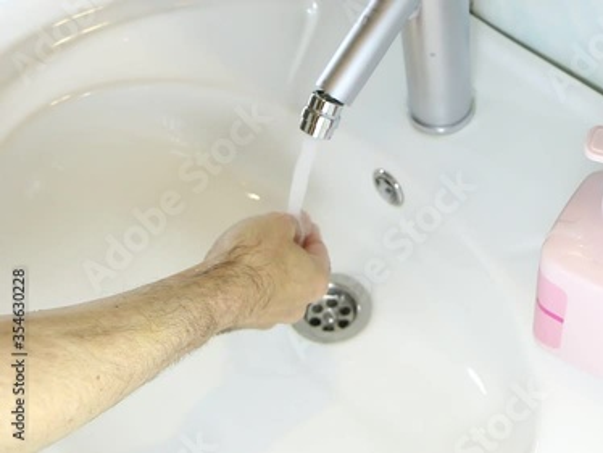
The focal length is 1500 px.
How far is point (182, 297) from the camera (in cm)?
95.8
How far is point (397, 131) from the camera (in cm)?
111.2
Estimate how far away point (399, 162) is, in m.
1.096
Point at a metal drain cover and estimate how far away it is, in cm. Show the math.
Position in the image: (337, 311)
Endpoints: (305, 337), (365, 289)
Apparent size = sqrt((365 - 305)**2 + (337 - 289)**2) = 77 px
True size ~ 6.0 cm
Depth = focal length * true size / apparent size = 1500 * 6.0 / 77 = 116.9 cm
